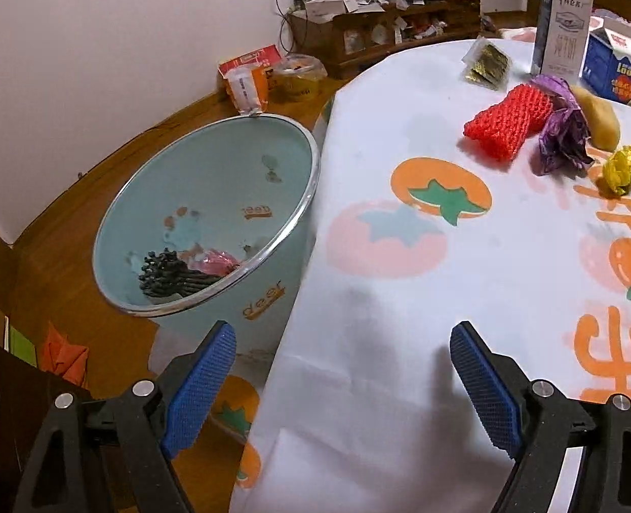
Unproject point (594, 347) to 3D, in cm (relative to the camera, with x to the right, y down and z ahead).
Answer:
(13.4, 4.7, 10.2)

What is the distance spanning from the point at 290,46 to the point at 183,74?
726 millimetres

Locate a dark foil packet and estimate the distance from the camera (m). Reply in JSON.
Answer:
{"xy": [486, 65], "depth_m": 0.247}

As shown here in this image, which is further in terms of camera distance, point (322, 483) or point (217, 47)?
point (217, 47)

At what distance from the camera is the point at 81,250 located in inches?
48.63

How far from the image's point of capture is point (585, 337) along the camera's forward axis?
10.7cm

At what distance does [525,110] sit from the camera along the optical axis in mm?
182

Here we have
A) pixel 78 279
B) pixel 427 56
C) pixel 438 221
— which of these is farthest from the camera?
pixel 78 279

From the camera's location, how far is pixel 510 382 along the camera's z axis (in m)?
0.07

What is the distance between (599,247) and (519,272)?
72mm

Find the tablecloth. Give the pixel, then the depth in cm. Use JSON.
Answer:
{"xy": [443, 315], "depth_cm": 13.2}

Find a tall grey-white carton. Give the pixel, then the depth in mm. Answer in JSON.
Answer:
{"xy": [562, 29], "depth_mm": 187}

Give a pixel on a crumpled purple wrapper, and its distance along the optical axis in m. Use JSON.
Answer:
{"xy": [562, 130], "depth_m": 0.156}

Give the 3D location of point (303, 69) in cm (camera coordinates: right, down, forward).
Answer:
(-8.1, -95.0, 138.9)

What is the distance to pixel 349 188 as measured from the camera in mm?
192

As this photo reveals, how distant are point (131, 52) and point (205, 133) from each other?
1658mm

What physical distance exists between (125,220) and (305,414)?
264mm

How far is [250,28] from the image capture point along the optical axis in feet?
4.96

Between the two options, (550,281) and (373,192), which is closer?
(550,281)

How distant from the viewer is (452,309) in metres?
0.13

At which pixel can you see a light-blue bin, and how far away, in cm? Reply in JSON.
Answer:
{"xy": [205, 214], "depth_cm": 37.6}

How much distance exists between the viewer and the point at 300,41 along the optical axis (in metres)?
1.65

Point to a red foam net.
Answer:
(507, 123)
